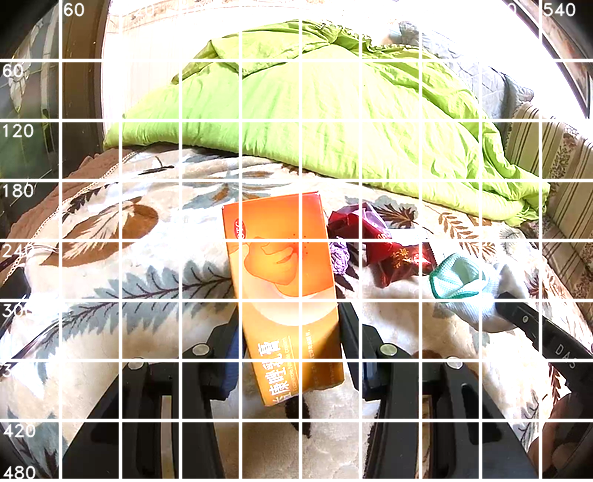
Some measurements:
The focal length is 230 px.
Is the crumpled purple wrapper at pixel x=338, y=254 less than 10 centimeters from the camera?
no
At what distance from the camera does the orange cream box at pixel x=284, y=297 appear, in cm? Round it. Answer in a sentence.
Relative to the camera, the orange cream box at pixel x=284, y=297 sits at a depth of 10 centimeters.
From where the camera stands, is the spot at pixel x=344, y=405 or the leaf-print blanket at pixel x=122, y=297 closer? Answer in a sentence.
Comparing the spot at pixel x=344, y=405 with the leaf-print blanket at pixel x=122, y=297, the nearer to the camera is the spot at pixel x=344, y=405.
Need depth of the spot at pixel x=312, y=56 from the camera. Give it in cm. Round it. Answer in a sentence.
The depth of the spot at pixel x=312, y=56 is 40 centimeters.
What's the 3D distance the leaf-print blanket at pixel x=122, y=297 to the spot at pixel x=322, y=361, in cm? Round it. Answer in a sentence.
A string stretched from the leaf-print blanket at pixel x=122, y=297 to the spot at pixel x=322, y=361 would measure 17 centimeters.
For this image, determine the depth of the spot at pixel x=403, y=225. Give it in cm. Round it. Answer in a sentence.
Seen from the camera, the spot at pixel x=403, y=225 lies at a depth of 33 centimeters.
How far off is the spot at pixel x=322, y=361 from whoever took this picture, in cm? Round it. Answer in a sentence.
The spot at pixel x=322, y=361 appears at a camera distance of 10 centimeters.
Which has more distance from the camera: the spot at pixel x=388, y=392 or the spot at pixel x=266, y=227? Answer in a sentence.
For the spot at pixel x=266, y=227 versus the spot at pixel x=388, y=392, the deeper object is the spot at pixel x=266, y=227.
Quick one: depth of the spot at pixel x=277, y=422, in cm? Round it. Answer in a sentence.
The spot at pixel x=277, y=422 is at a depth of 11 centimeters.
